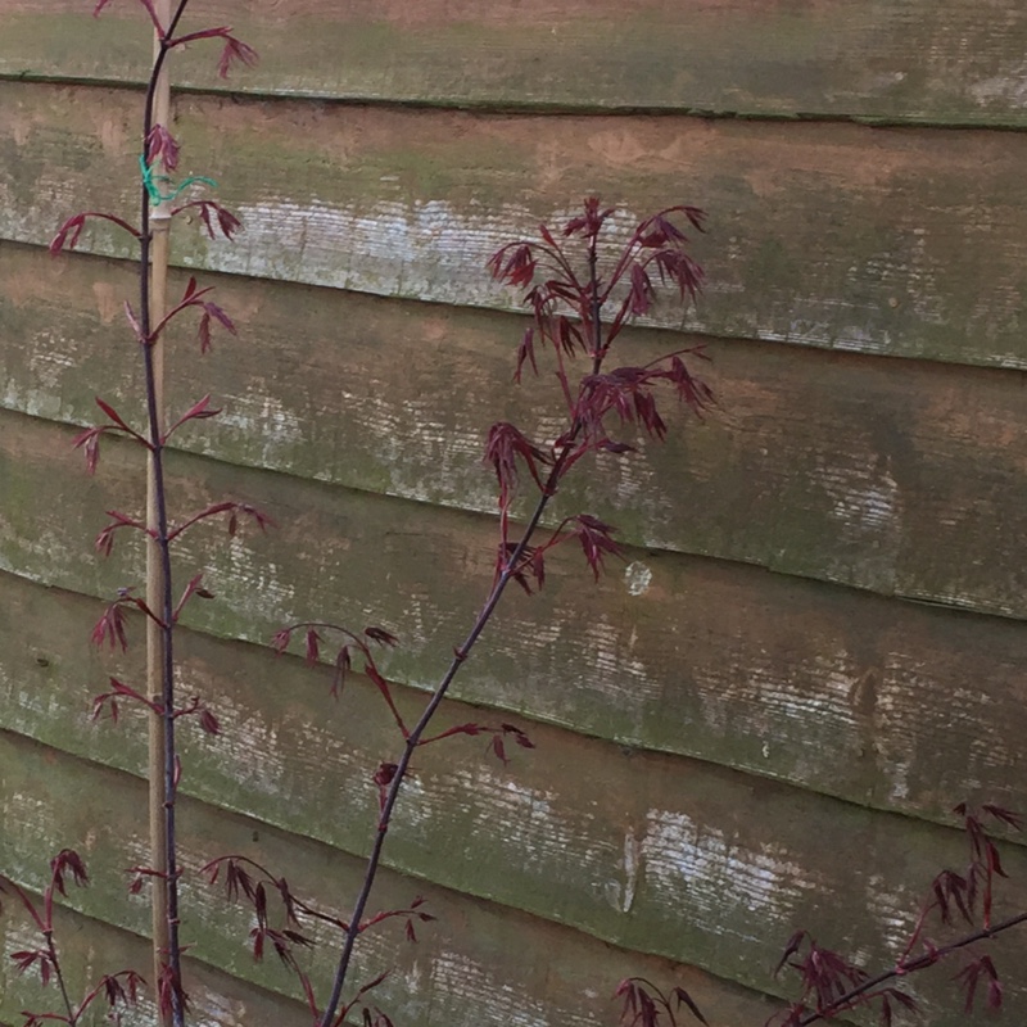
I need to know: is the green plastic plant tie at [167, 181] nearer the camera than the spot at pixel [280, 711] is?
yep
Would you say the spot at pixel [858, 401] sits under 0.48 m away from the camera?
nope
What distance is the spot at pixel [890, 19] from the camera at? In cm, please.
111.0 cm
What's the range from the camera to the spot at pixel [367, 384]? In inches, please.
51.3 in
